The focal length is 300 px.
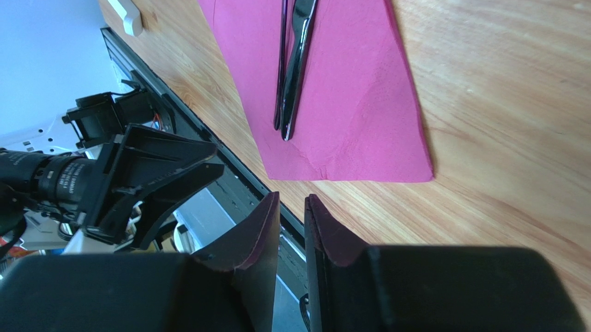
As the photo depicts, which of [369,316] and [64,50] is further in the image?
[64,50]

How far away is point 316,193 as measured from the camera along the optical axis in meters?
0.283

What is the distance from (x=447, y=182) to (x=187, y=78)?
37.3cm

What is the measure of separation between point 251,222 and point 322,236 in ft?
0.088

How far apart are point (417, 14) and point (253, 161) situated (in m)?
0.254

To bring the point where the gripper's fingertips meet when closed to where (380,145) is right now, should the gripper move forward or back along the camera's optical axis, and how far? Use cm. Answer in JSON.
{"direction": "forward", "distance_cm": 4.6}

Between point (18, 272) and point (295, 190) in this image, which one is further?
point (295, 190)

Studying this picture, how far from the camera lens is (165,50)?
17.50 inches

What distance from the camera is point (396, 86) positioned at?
6.64 inches

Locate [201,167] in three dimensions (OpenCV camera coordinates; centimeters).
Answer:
(-10.2, 0.3, 33.6)

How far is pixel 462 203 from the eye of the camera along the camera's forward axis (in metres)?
0.168

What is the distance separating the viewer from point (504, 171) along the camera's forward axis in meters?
0.143

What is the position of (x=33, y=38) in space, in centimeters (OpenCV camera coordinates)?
(-57.0, -28.0, 65.2)

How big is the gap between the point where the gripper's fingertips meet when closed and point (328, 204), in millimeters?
131

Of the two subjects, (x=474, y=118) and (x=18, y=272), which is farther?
(x=474, y=118)

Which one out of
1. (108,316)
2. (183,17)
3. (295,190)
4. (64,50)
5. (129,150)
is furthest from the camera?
(64,50)

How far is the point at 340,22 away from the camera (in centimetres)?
18.0

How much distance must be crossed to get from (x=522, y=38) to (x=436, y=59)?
0.117ft

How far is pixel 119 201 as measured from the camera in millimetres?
248

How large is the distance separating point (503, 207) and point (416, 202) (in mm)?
51

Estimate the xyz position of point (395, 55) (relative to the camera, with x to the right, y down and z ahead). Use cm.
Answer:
(5.6, -6.0, 16.1)

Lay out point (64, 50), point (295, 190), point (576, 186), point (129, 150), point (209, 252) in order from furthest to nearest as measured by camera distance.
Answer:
point (64, 50) > point (295, 190) > point (129, 150) > point (576, 186) > point (209, 252)

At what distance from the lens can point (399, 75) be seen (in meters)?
0.164

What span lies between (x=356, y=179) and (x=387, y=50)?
9.8 centimetres

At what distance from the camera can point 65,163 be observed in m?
0.274

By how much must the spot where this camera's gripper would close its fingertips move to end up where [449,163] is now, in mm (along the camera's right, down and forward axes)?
(88, -18, 15)

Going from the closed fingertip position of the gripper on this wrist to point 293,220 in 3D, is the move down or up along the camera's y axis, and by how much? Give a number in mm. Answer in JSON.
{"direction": "down", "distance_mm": 50}
